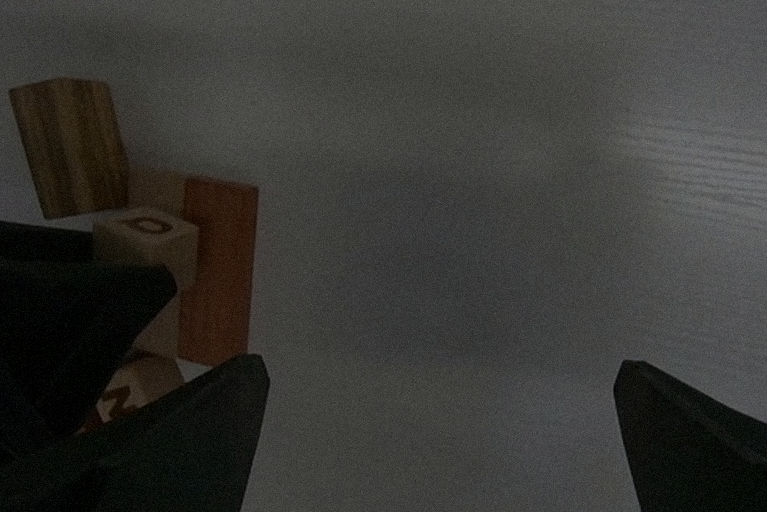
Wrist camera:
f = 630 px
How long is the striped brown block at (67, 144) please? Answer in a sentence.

I make the striped brown block at (67, 144) about 2.3 in.

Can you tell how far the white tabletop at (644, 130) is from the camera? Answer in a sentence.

The depth is 10.0 in.

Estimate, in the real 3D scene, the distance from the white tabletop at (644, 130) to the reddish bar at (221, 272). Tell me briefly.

Looks like 7.8 in.

